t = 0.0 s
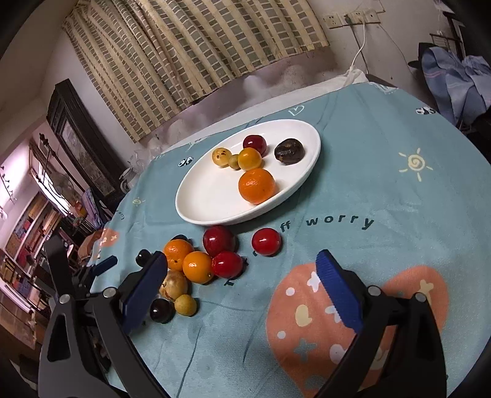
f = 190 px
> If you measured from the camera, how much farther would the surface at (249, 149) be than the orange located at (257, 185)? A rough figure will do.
0.07 meters.
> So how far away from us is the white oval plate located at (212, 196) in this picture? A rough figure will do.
0.32 meters.
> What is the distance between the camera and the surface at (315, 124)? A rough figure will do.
0.31 meters.
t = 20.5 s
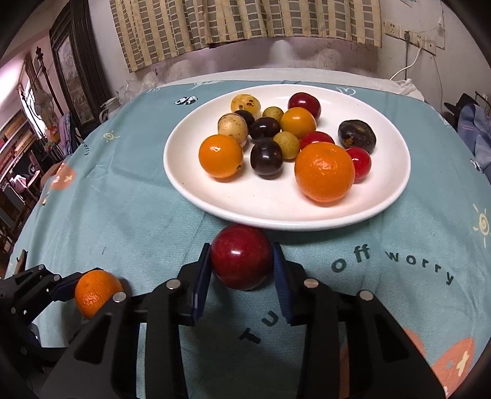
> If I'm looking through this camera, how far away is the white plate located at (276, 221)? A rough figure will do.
0.10 meters.
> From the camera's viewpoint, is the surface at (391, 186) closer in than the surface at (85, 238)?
Yes.
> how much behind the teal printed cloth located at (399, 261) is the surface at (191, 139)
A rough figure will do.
0.11 meters.
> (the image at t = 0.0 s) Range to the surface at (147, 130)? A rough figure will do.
1.13 meters.
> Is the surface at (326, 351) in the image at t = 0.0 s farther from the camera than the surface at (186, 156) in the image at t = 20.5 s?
No.
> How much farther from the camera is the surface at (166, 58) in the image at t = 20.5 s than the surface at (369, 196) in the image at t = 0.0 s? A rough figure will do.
0.66 meters.
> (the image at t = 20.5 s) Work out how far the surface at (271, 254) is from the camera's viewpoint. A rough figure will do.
0.11 meters.
